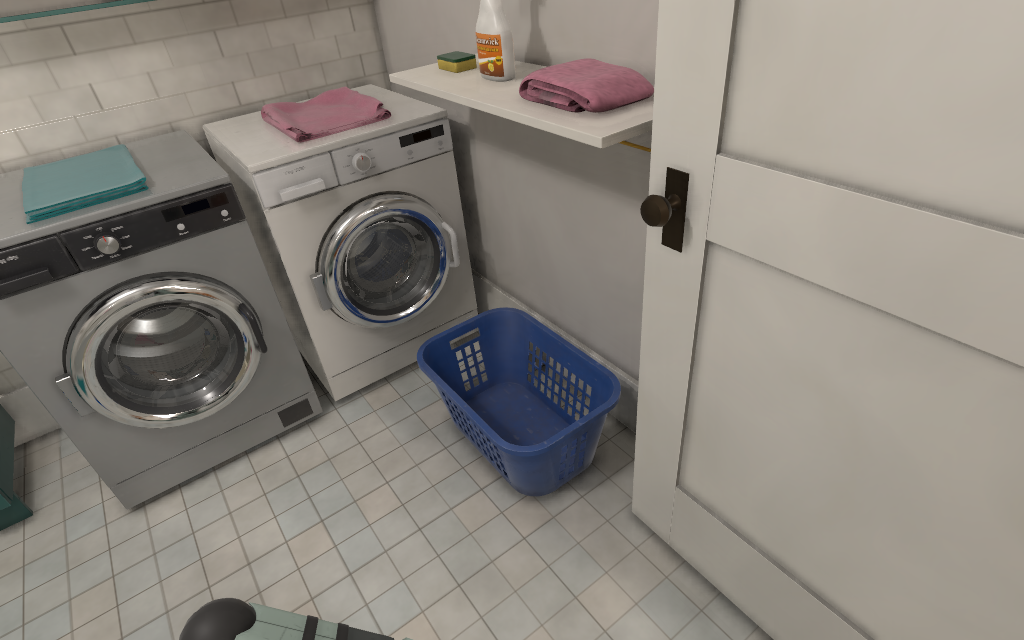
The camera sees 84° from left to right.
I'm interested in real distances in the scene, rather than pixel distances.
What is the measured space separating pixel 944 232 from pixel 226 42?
6.422 feet

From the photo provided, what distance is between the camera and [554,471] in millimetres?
1498

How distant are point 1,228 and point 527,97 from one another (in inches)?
46.88

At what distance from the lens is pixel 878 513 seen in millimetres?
864

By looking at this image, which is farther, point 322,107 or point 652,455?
point 322,107

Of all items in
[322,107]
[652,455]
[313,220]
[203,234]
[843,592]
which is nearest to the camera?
[843,592]

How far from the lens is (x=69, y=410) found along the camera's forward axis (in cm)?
142.9

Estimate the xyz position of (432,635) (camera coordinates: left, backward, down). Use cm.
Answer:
(18.1, -128.7, 71.7)

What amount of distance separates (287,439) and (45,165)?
3.335 ft

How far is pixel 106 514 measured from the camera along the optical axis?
1651 millimetres

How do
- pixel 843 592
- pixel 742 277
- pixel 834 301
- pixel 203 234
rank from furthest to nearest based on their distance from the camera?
1. pixel 203 234
2. pixel 843 592
3. pixel 742 277
4. pixel 834 301

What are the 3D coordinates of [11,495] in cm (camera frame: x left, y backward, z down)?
(141.6, -160.1, 49.7)

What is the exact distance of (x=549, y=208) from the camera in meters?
1.625

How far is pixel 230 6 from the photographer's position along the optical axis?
5.730ft

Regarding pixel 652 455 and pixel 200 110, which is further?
pixel 200 110

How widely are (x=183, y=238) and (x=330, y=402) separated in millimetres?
757

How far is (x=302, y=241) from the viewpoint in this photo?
1619 mm

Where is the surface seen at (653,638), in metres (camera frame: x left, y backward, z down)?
(-0.310, -1.238, 0.697)

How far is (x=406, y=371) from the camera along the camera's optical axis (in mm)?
2055

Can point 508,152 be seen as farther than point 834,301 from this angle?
Yes

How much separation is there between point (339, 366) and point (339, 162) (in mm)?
671

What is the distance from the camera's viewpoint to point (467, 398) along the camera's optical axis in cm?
189.1

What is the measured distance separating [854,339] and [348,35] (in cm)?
189.4
